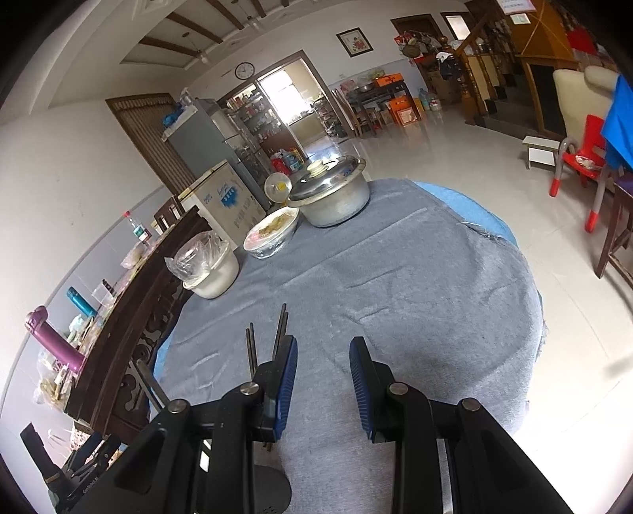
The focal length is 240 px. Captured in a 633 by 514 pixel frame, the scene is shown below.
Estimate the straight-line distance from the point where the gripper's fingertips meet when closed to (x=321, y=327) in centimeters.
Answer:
24.3

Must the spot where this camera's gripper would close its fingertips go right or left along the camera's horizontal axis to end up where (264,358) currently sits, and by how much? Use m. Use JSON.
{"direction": "left", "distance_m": 0.095}

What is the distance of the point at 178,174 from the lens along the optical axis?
237.6cm

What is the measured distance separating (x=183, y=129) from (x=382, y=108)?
127.70 inches

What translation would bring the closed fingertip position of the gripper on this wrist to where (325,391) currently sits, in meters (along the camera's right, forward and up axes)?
(0.005, 0.158, -0.107)

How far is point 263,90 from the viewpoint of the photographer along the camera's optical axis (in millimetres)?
3432

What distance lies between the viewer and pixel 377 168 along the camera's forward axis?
231.7 cm

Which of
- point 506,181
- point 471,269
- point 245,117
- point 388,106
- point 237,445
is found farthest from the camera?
point 245,117

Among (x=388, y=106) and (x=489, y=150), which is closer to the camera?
(x=489, y=150)

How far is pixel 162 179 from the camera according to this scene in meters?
2.104

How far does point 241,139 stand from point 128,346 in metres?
3.353

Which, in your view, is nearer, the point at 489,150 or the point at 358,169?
the point at 358,169

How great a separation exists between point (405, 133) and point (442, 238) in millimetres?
3262

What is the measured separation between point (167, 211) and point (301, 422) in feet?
5.274

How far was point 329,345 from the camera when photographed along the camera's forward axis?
338 millimetres

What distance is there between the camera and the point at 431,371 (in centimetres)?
23.7

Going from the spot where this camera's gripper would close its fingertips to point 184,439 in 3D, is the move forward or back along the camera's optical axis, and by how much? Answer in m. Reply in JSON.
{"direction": "back", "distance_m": 0.074}

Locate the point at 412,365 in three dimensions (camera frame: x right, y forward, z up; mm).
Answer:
(106, 254, -100)

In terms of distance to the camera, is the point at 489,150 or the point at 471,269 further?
the point at 489,150

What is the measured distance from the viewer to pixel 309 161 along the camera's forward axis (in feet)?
13.010

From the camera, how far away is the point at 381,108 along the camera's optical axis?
3432 millimetres

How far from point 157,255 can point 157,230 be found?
4.479 ft

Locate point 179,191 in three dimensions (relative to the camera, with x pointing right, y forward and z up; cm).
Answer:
(-161.9, 231.6, 100.8)

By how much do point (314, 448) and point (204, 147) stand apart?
3176mm

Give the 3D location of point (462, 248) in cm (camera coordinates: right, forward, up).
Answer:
(21.8, 32.8, 4.6)

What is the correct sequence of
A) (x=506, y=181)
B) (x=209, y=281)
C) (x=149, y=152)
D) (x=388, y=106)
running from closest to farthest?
1. (x=209, y=281)
2. (x=506, y=181)
3. (x=149, y=152)
4. (x=388, y=106)

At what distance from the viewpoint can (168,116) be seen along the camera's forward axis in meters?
2.017
